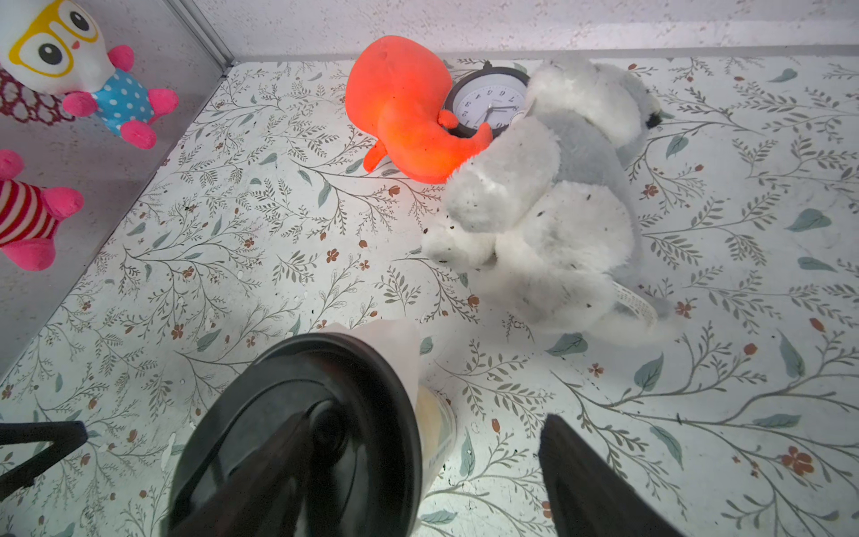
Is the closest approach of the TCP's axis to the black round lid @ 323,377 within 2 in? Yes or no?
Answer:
yes
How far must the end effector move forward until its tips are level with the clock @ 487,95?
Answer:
approx. 35.4 cm
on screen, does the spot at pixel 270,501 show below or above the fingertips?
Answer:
below
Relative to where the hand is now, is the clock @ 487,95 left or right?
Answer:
right
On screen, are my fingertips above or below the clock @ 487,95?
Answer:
below
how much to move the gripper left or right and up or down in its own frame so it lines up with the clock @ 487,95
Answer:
7.2 cm to the right and 9.5 cm up
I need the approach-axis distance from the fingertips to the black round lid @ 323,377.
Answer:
approx. 1.8 cm
